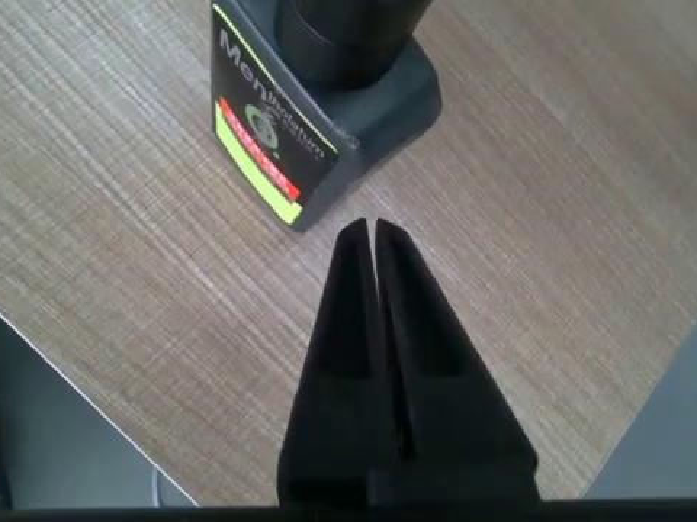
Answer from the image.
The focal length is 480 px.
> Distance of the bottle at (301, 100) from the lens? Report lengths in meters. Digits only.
0.11
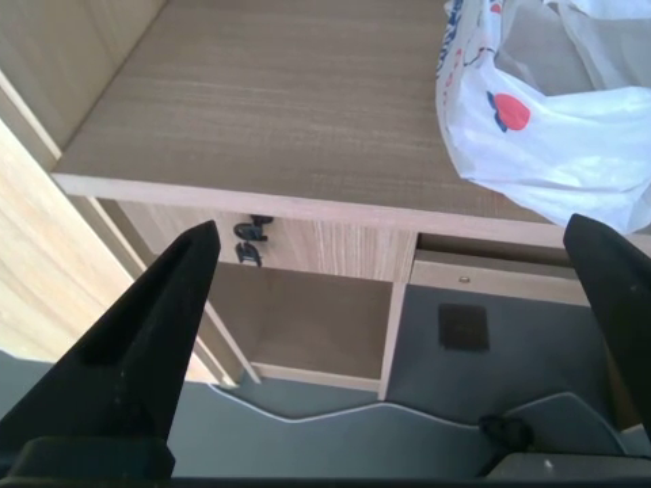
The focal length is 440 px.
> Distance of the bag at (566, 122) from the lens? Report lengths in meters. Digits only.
0.26
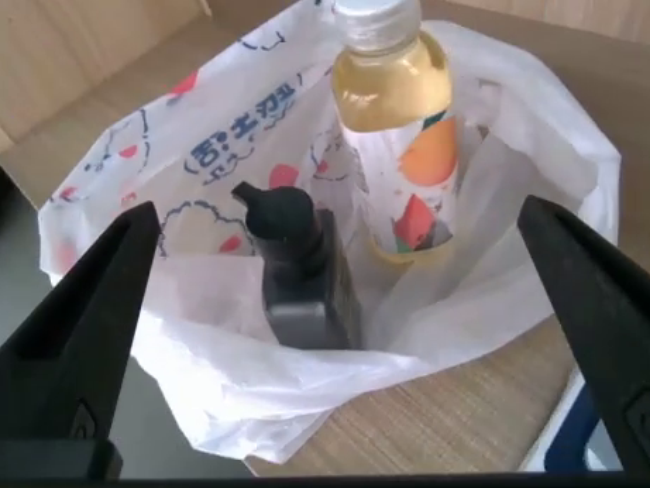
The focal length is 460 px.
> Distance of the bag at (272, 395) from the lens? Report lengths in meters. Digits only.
0.21
